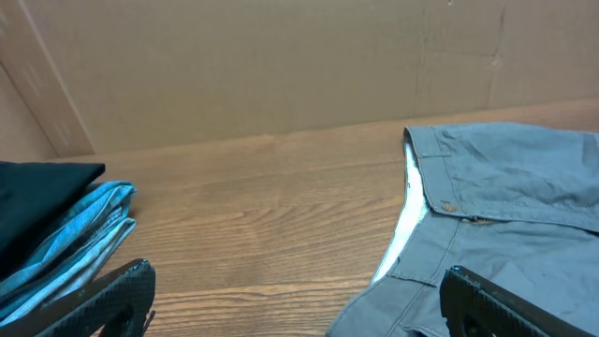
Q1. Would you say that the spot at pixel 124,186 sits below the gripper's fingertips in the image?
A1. Nope.

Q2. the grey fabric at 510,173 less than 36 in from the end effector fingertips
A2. Yep.

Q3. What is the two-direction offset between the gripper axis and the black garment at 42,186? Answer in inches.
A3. Left by 10.9 in / down by 3.4 in.

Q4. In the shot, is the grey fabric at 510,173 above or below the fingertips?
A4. Above.

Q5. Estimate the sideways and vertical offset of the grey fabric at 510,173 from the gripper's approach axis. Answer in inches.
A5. Right by 10.8 in / down by 4.1 in.

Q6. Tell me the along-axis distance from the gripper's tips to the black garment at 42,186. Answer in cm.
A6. Approximately 21.1 cm.

